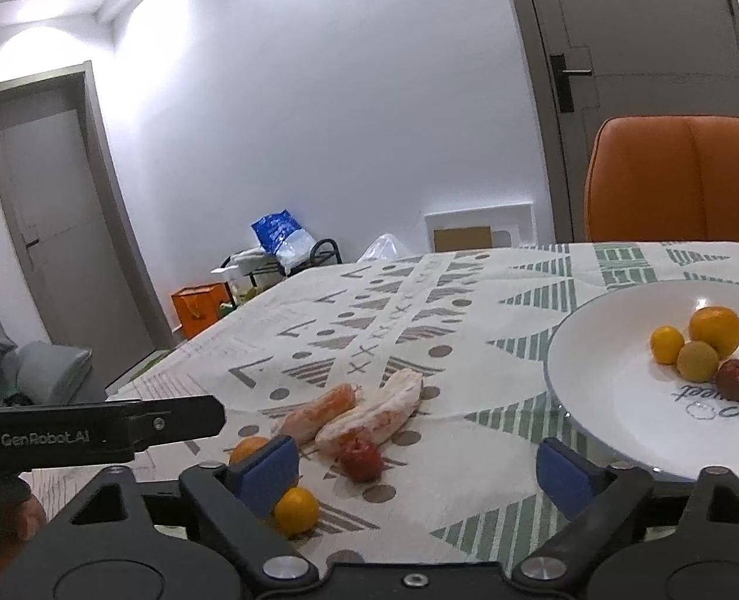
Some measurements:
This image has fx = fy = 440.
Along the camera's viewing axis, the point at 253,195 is 2.21m out.
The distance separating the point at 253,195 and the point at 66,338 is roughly 1.42m.
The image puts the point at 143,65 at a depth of 2.16m.
